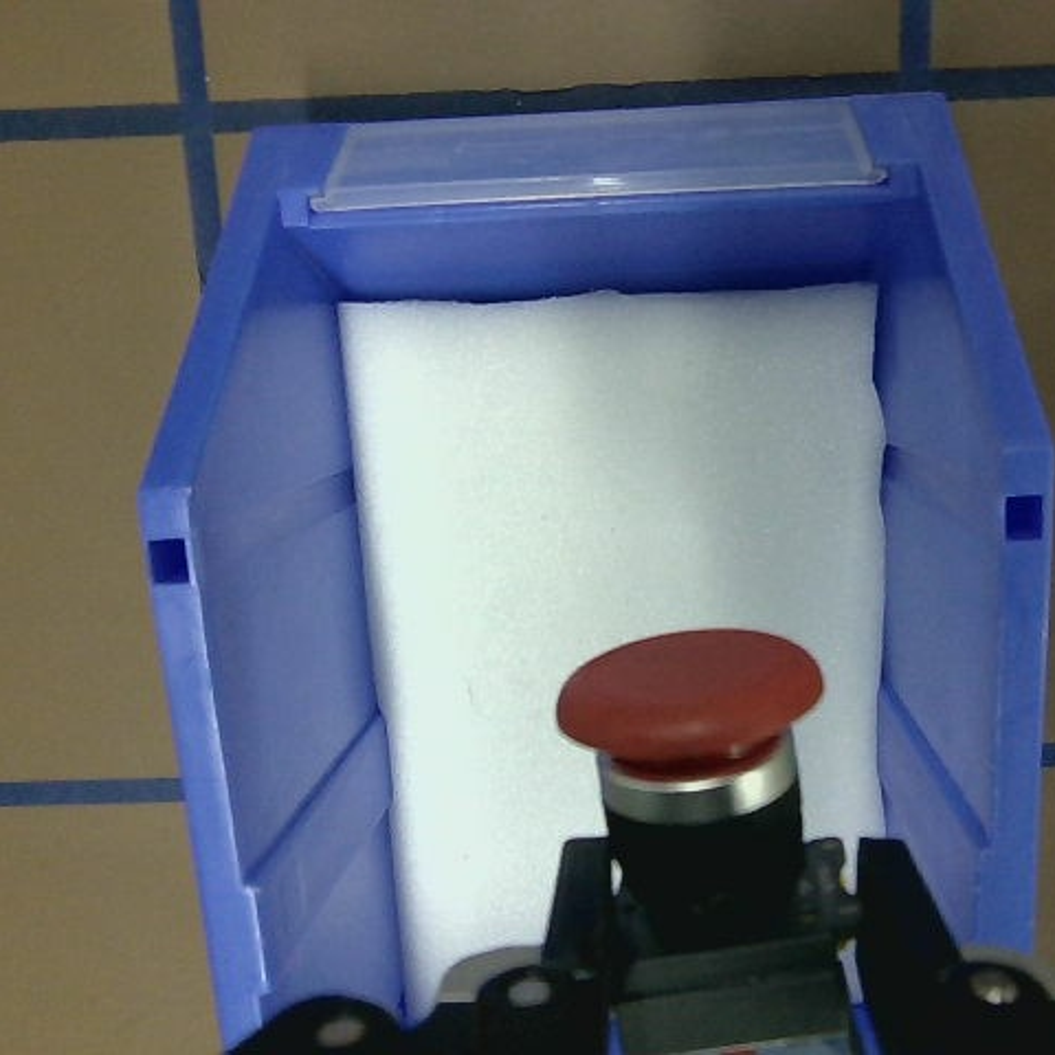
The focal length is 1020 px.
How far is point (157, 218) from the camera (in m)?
0.345
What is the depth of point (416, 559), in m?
0.333
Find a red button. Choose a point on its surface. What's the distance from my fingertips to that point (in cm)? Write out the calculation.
Where the fingertips would meet: pixel (748, 897), depth: about 16.0 cm
Red button: pixel (686, 697), depth: about 14.9 cm
Ahead = object depth - fingertip depth = 14.9 - 16.0 = -1.1 cm
Right of the fingertips: about -1.0 cm
Down from the fingertips: about -3.3 cm
Distance = sqrt(ahead^2 + right^2 + down^2) = sqrt((-1.1)^2 + (-1.0)^2 + (-3.3)^2) = 3.6 cm
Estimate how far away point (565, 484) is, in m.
0.327
